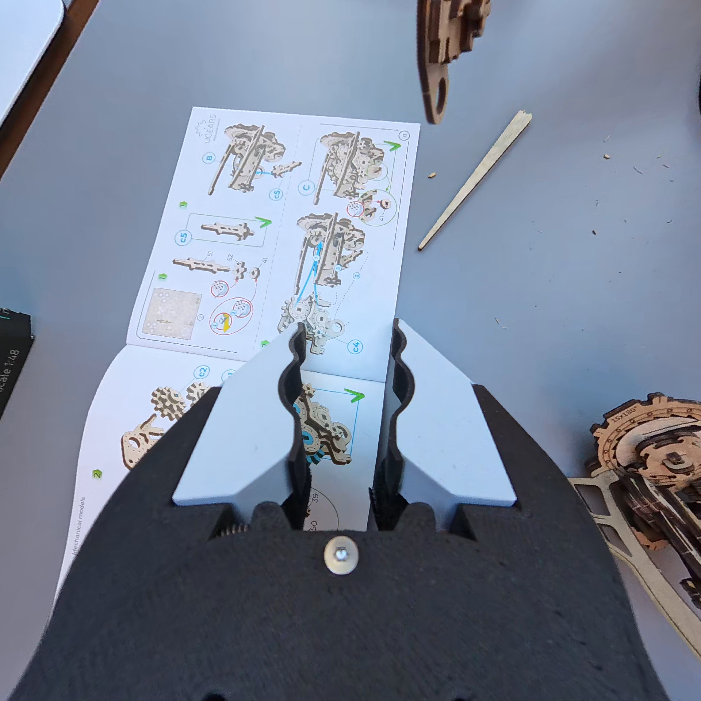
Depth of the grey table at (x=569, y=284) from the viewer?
154 mm.
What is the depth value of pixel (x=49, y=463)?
151 mm.
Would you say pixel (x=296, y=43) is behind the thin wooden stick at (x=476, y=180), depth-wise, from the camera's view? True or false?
True.
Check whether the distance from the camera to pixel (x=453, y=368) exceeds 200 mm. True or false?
False.
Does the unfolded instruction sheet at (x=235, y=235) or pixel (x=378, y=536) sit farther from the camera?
The unfolded instruction sheet at (x=235, y=235).
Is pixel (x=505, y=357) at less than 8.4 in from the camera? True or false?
True.
